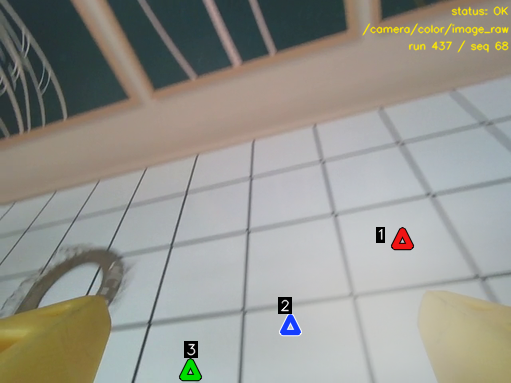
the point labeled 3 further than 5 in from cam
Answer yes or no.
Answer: yes
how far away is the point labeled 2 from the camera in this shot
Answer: around 10.6 in
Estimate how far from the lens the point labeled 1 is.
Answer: around 11.8 in
